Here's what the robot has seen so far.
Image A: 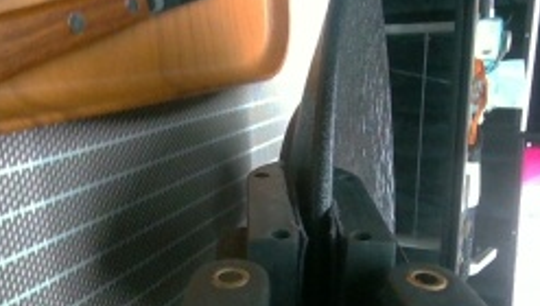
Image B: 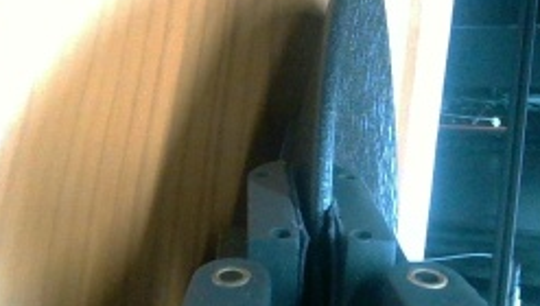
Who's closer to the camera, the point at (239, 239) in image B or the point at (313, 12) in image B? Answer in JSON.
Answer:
{"result": "point at (239, 239) in image B"}
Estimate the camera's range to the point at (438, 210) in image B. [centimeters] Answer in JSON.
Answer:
{"result_cm": 172}
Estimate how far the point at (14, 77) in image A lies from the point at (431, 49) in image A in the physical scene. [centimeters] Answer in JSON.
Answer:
{"result_cm": 167}
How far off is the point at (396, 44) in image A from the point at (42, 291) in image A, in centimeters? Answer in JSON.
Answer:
{"result_cm": 168}
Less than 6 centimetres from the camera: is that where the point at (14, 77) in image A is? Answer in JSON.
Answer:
{"result": false}
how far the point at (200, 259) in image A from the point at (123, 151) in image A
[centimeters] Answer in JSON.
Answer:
{"result_cm": 8}
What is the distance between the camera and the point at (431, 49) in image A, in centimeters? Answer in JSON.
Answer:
{"result_cm": 165}
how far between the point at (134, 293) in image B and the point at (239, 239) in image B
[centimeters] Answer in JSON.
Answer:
{"result_cm": 3}
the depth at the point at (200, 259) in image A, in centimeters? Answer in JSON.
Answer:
{"result_cm": 23}
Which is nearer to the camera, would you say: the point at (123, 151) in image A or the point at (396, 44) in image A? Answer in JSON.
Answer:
{"result": "point at (123, 151) in image A"}
